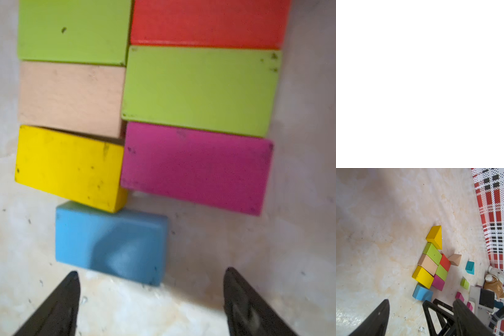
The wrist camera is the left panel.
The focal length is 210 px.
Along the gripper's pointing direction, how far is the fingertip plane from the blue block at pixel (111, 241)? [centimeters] Around 1.3 centimeters
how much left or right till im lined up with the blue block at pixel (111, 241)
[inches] Left by 0.7 inches
